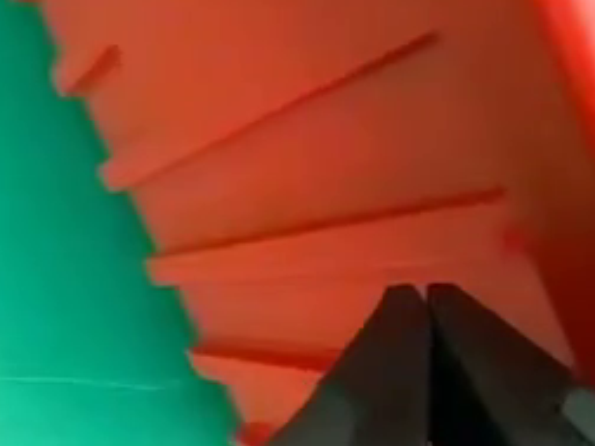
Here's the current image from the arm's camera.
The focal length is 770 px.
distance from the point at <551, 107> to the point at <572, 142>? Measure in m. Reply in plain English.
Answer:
The Euclidean distance from the point at <551, 107> to the point at <572, 142> measures 0.004 m.
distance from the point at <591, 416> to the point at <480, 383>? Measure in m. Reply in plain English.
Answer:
The Euclidean distance from the point at <591, 416> to the point at <480, 383> measures 0.012 m.
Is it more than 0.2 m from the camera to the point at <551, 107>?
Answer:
No.
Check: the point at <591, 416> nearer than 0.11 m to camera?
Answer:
Yes.
